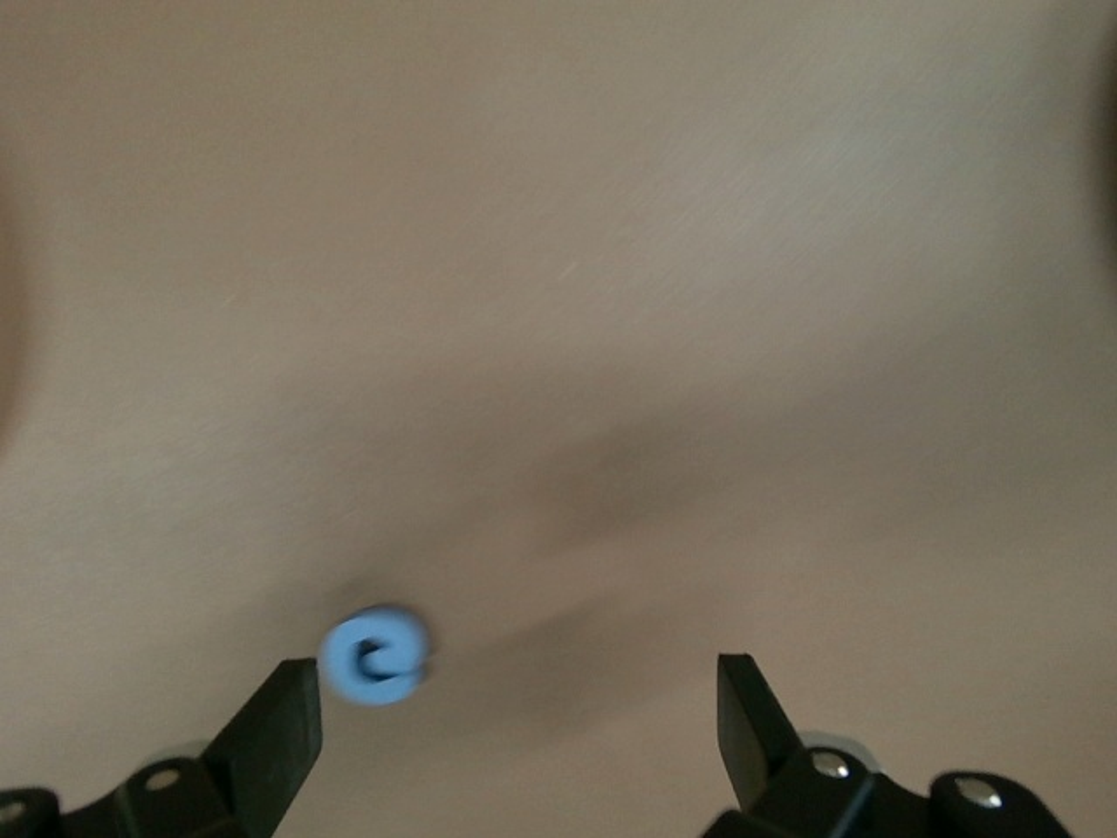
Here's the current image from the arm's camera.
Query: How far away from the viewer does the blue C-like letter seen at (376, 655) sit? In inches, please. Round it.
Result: around 9 in
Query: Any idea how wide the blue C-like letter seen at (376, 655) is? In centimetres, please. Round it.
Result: around 4 cm
